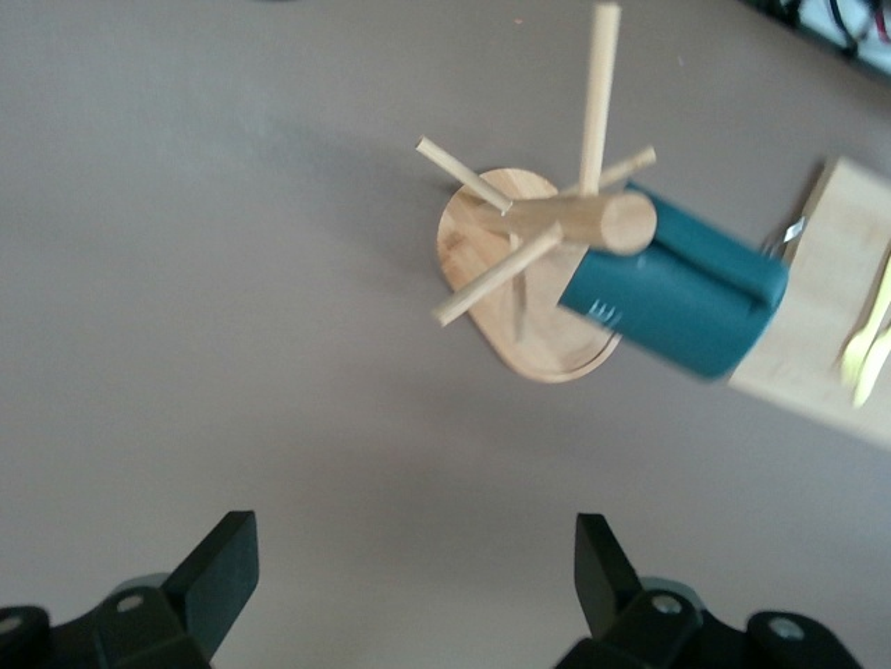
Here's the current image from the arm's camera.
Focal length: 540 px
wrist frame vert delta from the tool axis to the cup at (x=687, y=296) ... up by 7.5 cm
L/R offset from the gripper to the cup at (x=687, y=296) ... right by 12.7 cm
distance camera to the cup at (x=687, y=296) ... 26.5 cm
